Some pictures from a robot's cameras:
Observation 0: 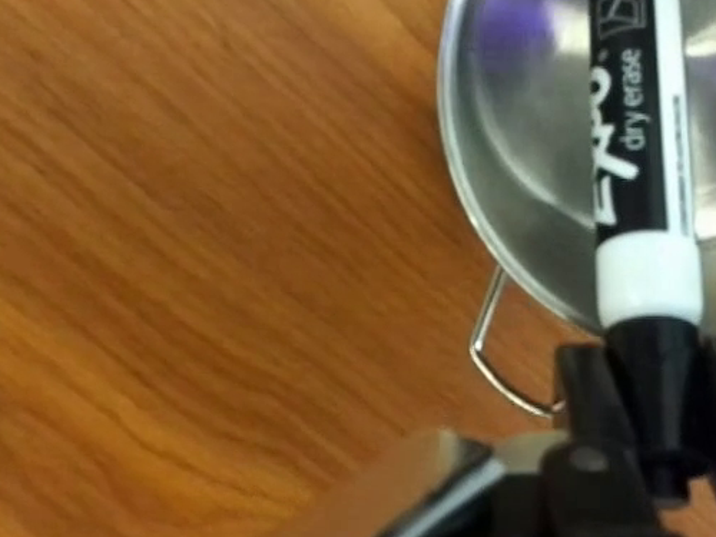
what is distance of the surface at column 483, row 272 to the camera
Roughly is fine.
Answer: ~25 centimetres.
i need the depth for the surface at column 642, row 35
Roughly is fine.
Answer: ~18 centimetres.
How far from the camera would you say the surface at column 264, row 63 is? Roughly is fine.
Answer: ~24 centimetres.
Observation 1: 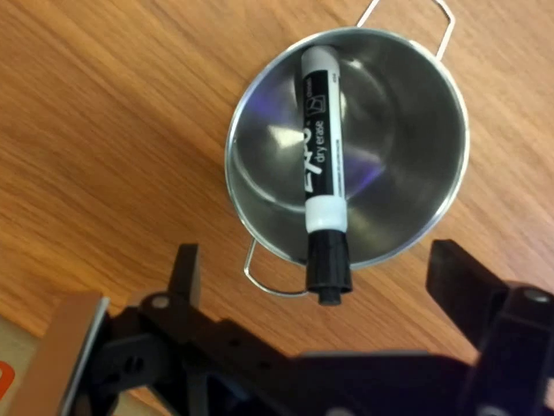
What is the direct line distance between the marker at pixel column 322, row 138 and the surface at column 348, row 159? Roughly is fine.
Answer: ~5 centimetres.
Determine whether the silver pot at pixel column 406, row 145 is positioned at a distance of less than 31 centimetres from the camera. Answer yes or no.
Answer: Yes.
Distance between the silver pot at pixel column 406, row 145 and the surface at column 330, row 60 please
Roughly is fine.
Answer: ~6 centimetres.
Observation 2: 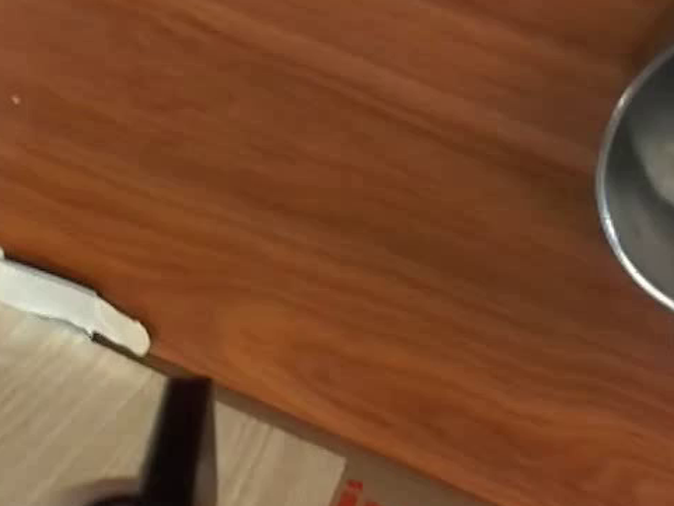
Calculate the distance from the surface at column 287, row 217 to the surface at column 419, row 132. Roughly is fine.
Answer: ~7 centimetres.
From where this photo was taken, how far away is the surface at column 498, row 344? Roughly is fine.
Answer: ~41 centimetres.
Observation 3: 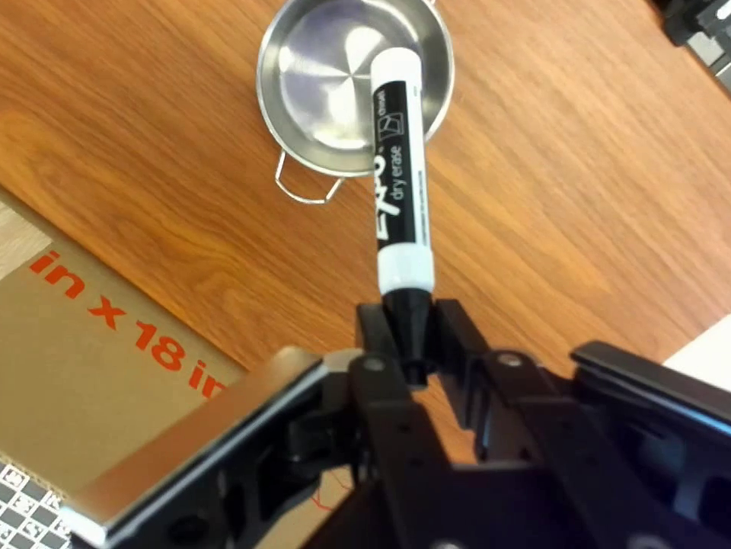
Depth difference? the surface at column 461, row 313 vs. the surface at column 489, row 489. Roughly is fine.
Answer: ~7 centimetres.
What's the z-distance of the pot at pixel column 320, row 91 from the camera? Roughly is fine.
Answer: ~34 centimetres.
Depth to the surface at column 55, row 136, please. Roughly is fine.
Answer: ~34 centimetres.
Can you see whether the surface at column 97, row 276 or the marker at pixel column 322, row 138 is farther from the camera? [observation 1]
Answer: The surface at column 97, row 276.
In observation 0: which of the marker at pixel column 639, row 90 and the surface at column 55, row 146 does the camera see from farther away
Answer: The surface at column 55, row 146.
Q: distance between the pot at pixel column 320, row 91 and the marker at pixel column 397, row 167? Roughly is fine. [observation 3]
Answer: ~17 centimetres.
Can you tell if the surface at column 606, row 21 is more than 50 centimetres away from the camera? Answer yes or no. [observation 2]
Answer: No.
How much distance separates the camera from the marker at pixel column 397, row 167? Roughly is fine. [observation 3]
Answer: ~18 centimetres.
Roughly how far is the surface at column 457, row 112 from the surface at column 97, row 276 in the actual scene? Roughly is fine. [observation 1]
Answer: ~21 centimetres.
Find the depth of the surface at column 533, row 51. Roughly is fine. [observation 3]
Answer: ~34 centimetres.
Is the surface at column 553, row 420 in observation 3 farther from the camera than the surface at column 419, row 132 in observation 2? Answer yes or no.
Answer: No.
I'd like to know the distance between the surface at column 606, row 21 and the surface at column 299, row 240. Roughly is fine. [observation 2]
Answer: ~15 centimetres.
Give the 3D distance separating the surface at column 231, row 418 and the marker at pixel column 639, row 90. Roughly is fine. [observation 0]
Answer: ~14 centimetres.
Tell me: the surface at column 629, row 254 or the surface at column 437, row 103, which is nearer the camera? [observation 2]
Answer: The surface at column 629, row 254.
